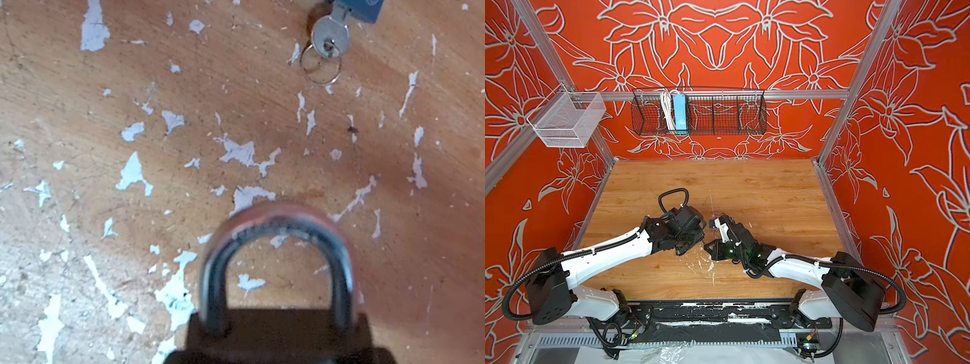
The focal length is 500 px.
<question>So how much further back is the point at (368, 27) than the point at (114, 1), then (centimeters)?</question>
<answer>4.9 cm.</answer>
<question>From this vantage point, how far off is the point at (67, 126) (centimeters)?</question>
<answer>18.2 cm.</answer>
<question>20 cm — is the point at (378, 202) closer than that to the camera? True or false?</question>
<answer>False.</answer>
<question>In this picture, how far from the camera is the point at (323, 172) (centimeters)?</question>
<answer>23.7 cm.</answer>
